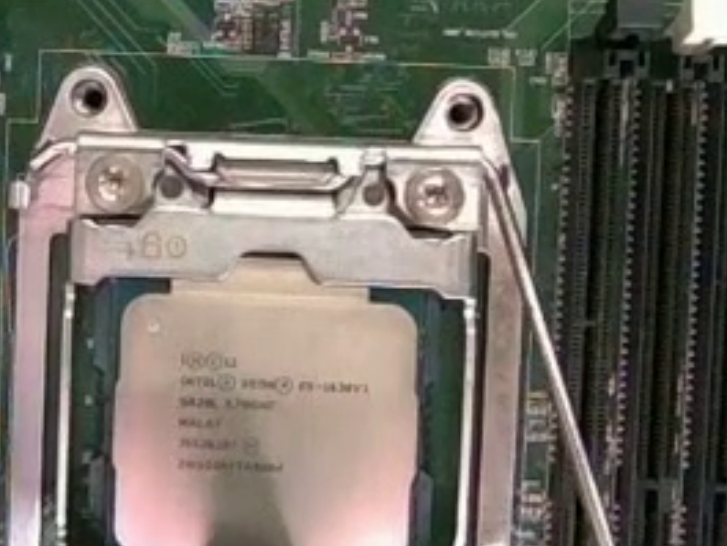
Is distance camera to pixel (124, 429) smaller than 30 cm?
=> yes
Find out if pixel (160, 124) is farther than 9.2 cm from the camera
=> yes
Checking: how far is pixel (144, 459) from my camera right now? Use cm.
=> approximately 15.7 cm
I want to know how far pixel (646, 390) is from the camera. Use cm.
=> approximately 17.1 cm
